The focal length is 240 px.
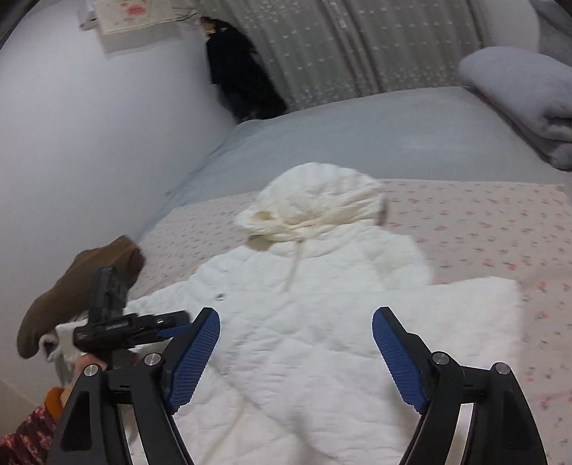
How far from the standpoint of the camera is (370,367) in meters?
0.177

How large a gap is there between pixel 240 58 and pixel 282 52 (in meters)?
0.356

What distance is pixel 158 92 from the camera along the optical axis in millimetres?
1431

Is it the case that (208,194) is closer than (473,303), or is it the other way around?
(473,303)

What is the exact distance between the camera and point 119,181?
4.154ft

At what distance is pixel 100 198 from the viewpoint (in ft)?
3.785

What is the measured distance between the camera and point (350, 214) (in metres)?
0.352

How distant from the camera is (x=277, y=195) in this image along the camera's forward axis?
42.1 centimetres

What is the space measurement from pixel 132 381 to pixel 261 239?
1.156 ft

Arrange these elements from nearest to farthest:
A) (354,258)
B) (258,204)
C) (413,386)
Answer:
(413,386) → (354,258) → (258,204)

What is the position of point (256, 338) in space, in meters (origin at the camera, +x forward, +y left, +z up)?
(0.258, 0.035, -0.122)

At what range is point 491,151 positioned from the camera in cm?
36.5

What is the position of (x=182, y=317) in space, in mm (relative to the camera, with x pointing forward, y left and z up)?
(268, 131, -105)

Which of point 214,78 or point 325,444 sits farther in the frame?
point 214,78

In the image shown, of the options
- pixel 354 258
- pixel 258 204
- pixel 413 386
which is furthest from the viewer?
pixel 258 204

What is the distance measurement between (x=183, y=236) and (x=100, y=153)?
1.172 metres

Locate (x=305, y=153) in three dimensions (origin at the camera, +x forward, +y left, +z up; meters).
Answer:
(0.697, -0.057, 0.238)

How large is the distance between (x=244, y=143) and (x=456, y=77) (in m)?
1.650

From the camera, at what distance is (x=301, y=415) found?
168mm

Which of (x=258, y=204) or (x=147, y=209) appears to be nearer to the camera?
(x=258, y=204)

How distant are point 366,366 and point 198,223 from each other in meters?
0.572

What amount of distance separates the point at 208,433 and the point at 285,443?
91mm

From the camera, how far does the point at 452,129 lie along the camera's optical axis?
49.0 cm
